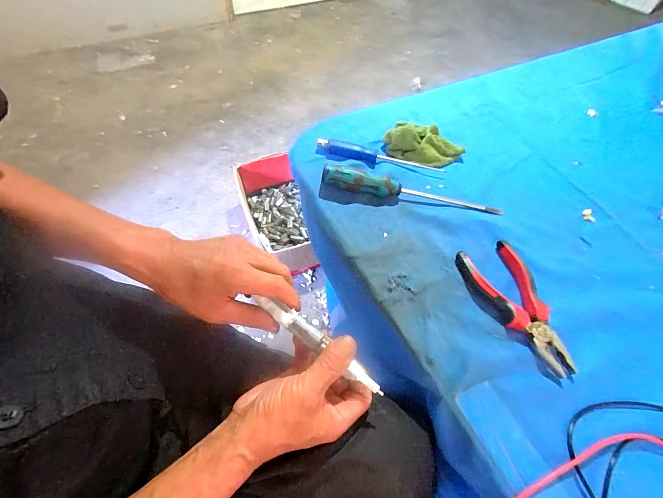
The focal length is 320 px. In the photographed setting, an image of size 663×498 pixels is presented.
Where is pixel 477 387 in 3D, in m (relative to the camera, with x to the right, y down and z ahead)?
(0.145, 0.138, 0.321)

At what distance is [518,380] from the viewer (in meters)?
0.328

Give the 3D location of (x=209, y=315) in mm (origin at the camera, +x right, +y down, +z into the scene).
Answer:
(-116, 63, 305)

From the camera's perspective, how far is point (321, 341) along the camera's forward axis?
0.312m

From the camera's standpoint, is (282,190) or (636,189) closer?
(636,189)

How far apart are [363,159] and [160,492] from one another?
1.419 feet

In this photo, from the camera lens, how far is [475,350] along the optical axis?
13.37 inches

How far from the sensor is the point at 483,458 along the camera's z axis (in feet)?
0.967

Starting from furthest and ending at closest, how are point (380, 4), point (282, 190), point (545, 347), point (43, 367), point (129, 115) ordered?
1. point (380, 4)
2. point (129, 115)
3. point (282, 190)
4. point (545, 347)
5. point (43, 367)

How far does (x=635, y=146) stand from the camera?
1.807 ft

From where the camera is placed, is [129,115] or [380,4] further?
[380,4]

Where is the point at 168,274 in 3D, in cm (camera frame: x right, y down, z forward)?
(-14.9, 2.4, 29.3)

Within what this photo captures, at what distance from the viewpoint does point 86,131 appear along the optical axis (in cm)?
138.6

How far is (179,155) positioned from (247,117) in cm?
37.6

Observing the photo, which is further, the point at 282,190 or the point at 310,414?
the point at 282,190

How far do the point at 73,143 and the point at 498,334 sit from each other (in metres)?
1.709

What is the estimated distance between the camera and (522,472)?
0.284 m

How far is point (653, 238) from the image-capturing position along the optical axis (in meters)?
0.440

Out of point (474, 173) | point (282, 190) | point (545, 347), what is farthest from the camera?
point (282, 190)

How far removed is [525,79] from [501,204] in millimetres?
343

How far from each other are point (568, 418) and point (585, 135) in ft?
1.597

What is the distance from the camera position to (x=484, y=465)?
29.4 centimetres

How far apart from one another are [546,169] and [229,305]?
50.7 centimetres
